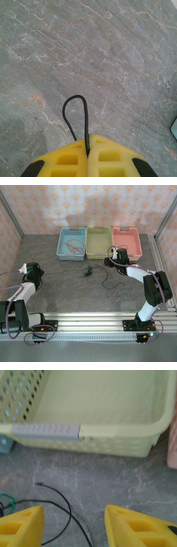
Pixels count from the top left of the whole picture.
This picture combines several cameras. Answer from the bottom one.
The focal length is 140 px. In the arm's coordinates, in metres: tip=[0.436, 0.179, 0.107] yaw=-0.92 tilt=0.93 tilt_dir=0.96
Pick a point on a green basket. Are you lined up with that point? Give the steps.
Green basket: pixel (119, 434)
Going straight down, the gripper lands at: (101, 515)
Error right in the picture ≈ 0.034 m
Error up in the picture ≈ 0.052 m
Picture right, in the arm's axes = (cos(yaw), sin(yaw)) = (cos(-0.92), sin(-0.92)) = (0.606, -0.796)
Picture up, in the arm's axes = (-sin(yaw), cos(yaw)) = (0.796, 0.606)
Move = error right × picture right + error up × picture up = 0.034 × (0.606, -0.796) + 0.052 × (0.796, 0.606) = (0.062, 0.004) m
Target = tip + move = (0.436, 0.179) + (0.062, 0.004) = (0.498, 0.183) m
Length of the move = √(0.062² + 0.004²) = 0.062 m
Lined up (within 0.02 m)? 0.062 ≥ 0.02, so no
